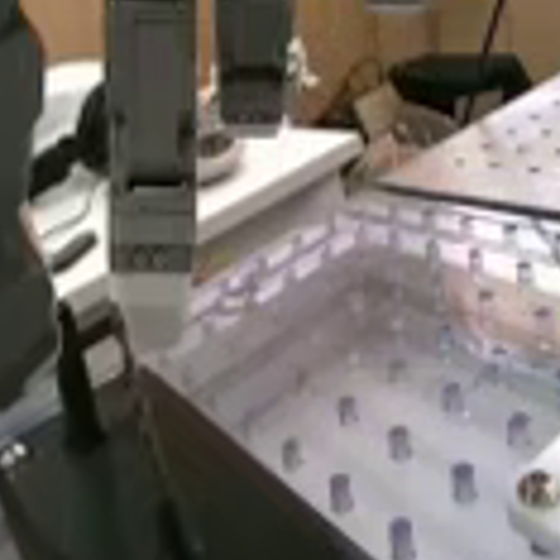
Estimate the camera's range to pixel (476, 404). Report lengths in meters. Answer in JSON.
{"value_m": 0.219}
Estimate the camera's range to pixel (442, 102). Report lengths in meters. Answer in JSON.
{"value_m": 2.448}
Estimate the camera's range to pixel (280, 500). Report lengths in meters. Answer in JSON.
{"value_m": 0.188}
Estimate the camera's range to pixel (212, 495). Report lengths in meters. Answer in JSON.
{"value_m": 0.196}
Estimate the camera's range to pixel (452, 385). Report lengths in meters. Answer in JSON.
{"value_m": 0.229}
Estimate the camera's range to pixel (251, 495). Report lengths in meters. Answer in JSON.
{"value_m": 0.192}
